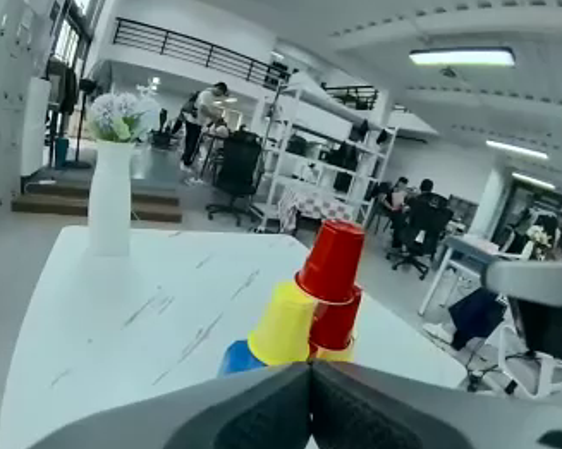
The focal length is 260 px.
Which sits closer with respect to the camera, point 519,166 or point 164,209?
point 164,209

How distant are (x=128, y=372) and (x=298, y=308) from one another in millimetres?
237

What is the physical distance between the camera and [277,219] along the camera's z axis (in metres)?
3.386

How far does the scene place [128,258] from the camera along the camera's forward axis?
532 mm

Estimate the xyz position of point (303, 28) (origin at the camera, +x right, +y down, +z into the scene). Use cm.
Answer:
(27.7, -301.1, 346.4)

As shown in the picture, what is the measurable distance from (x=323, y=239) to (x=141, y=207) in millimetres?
2961

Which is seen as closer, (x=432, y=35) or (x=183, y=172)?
(x=432, y=35)

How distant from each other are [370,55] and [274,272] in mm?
4280

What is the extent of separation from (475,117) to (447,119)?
0.706m

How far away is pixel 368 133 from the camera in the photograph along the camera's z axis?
4.018m

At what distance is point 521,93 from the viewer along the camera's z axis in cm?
262.0

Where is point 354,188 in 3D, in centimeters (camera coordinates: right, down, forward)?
(134.5, -67.7, 460.8)

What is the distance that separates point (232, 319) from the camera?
438mm

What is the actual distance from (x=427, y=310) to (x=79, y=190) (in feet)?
12.679

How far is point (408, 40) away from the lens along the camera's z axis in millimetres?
2745

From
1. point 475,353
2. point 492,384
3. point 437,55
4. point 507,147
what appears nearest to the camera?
point 492,384

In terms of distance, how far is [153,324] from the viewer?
1.229 feet

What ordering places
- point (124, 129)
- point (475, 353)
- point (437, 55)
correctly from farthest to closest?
point (437, 55)
point (475, 353)
point (124, 129)

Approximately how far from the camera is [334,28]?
320.5 centimetres

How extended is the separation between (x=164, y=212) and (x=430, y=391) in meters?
3.065

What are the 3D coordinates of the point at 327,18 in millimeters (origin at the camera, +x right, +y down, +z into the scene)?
(564, -2829, 2999)

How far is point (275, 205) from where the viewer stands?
3.609 metres

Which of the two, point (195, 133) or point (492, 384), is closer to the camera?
point (492, 384)
